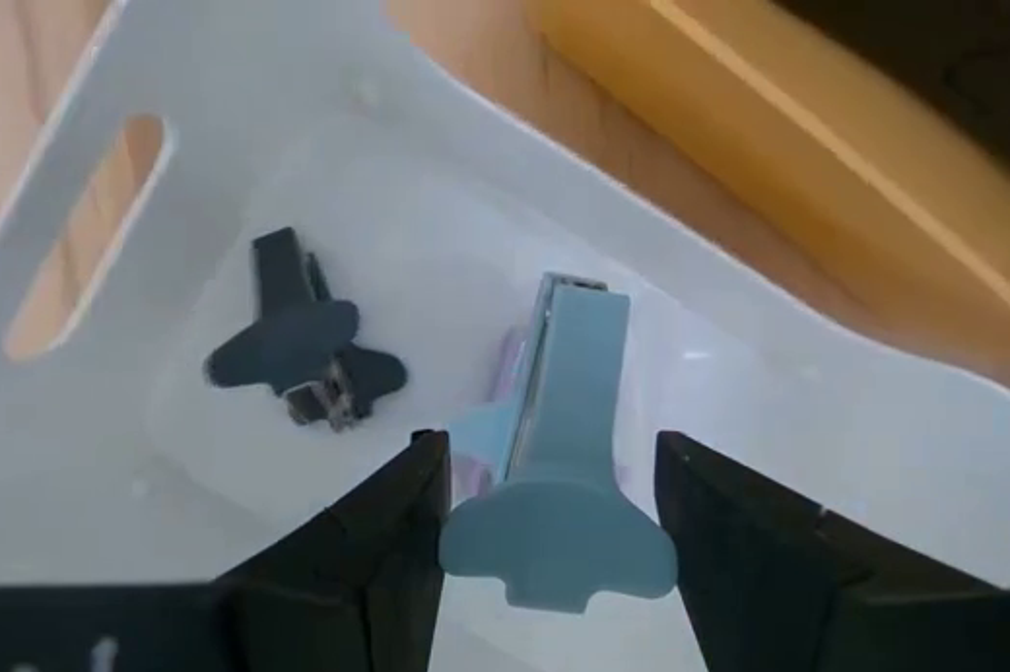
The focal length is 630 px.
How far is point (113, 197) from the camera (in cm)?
18.1
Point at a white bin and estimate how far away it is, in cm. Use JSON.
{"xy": [107, 134], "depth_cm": 11.4}
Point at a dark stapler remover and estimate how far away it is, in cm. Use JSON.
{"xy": [303, 354], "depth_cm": 14.2}
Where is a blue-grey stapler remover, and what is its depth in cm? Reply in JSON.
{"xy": [558, 420], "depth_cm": 9.9}
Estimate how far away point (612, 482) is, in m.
0.10
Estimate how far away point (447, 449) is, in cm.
9.9
